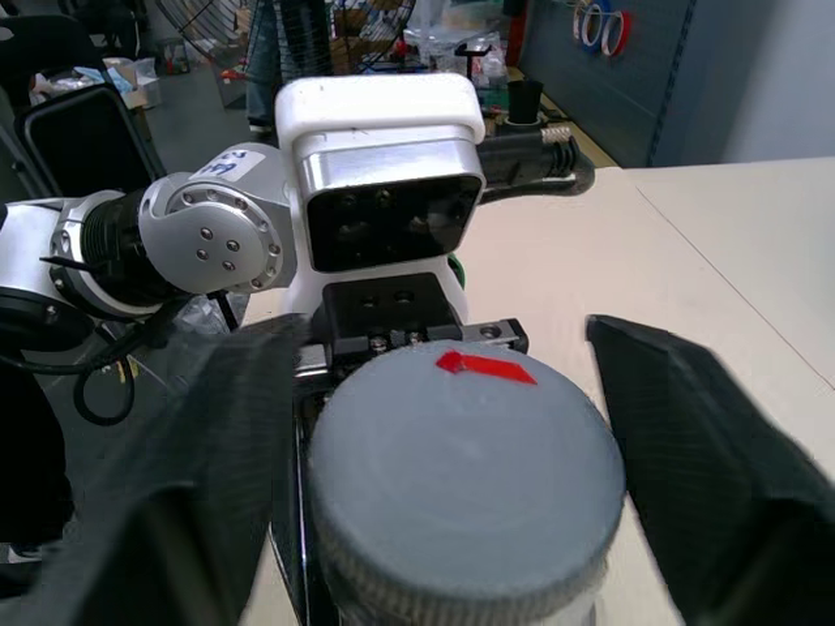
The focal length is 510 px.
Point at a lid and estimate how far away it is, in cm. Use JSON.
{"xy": [463, 476], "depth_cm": 7.0}
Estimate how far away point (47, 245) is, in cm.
25.2
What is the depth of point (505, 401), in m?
0.080
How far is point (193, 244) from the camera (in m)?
0.219
